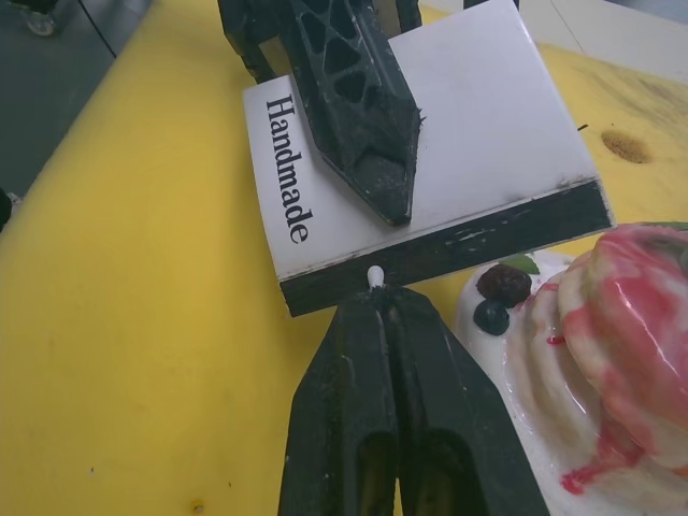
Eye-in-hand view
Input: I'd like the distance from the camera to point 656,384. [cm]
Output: Maybe 11.6 cm.
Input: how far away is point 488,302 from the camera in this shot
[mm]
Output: Roughly 174 mm from the viewpoint.
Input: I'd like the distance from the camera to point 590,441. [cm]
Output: About 13.6 cm.
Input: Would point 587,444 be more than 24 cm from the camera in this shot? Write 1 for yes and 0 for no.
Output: 0
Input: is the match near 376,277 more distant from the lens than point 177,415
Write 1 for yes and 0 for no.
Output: 0
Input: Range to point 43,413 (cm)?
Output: Approximately 12.0 cm.
